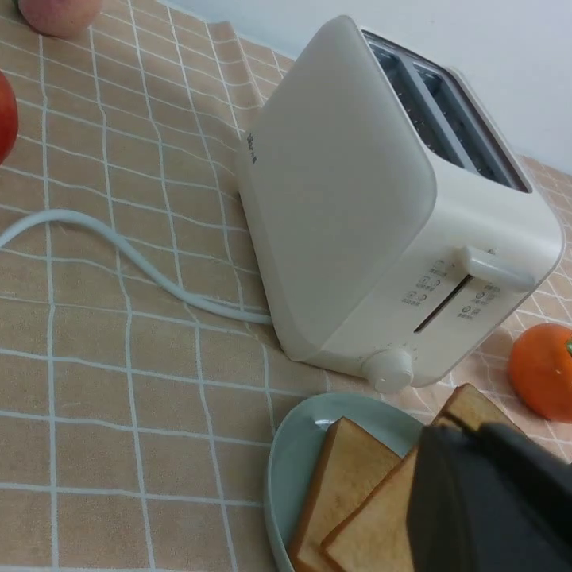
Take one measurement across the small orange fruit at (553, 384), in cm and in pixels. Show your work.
Physical size ≈ 8.0 cm
Edge pixels: (540, 323), (562, 422)
Size in pixels = √((562 − 540)² + (422 − 323)²) = 101 px
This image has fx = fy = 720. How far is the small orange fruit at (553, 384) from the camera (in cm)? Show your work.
Distance = focal length × physical size ÷ size in pixels = 720 × 8.0 ÷ 101 = 57.0 cm
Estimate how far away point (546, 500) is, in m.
0.09
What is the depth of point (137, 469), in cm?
37.4
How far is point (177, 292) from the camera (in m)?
0.47
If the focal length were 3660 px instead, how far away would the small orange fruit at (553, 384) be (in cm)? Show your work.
Distance = focal length × physical size ÷ size in pixels = 3660 × 8.0 ÷ 101 = 289.9 cm
